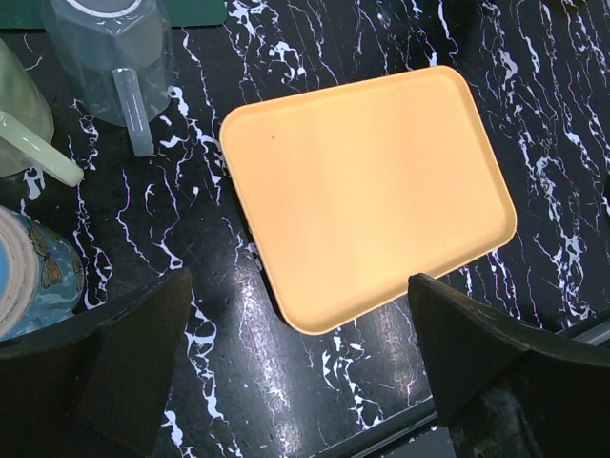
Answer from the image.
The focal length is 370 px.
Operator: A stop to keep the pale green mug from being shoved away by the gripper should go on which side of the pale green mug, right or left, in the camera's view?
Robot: Left
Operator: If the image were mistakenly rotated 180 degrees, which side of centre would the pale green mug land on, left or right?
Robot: Right
